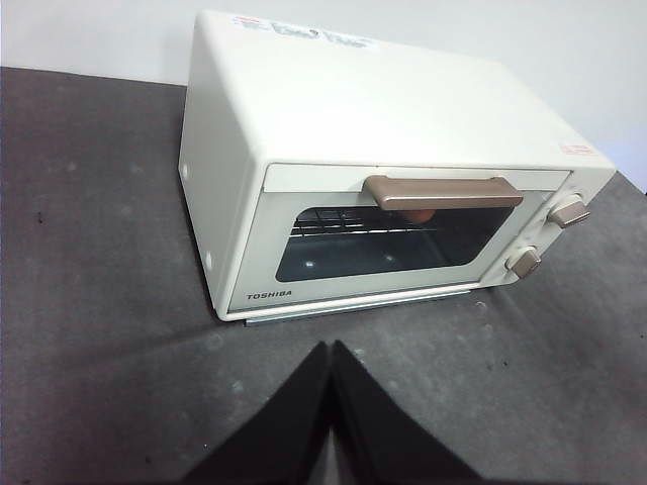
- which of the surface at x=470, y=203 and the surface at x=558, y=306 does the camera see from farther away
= surface at x=558, y=306
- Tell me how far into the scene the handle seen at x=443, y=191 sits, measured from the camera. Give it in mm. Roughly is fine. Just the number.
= 337
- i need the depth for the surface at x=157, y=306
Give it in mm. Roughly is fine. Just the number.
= 420
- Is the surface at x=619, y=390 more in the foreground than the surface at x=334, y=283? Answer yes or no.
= No
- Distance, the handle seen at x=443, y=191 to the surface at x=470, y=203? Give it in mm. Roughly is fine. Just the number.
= 26
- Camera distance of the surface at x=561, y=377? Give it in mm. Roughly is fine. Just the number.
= 516
